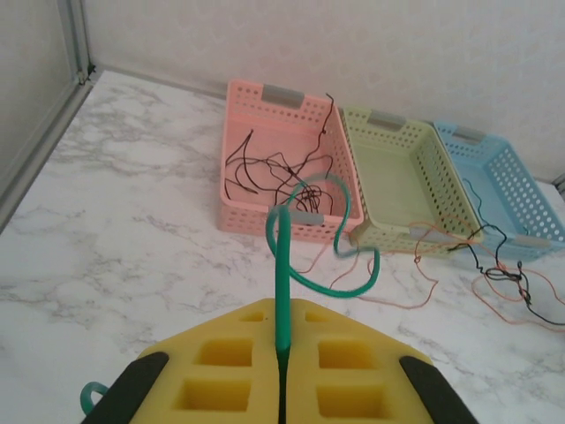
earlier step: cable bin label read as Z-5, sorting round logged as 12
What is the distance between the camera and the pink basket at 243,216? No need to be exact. Approx. 48 cm
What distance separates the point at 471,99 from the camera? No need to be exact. Approx. 73 cm
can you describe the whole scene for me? three plastic baskets in pink, light green and blue sit in a row on a white marble-patterned surface near a pale wall. black cables lie in the pink basket, and more black and orange cables are tangled around the front of the green and blue ones. in the foreground, a yellow gripper has a curly teal cord.
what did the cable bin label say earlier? it said Z-5
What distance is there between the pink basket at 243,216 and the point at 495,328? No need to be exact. Approx. 45 cm
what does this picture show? a yellow gripper holding a teal cord over a marble-patterned surface, with three plastic baskets and some loose cables in front of it.
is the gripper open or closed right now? the gripper is closed, with its fingers pinched together.
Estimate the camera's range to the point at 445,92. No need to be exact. Approx. 72 cm
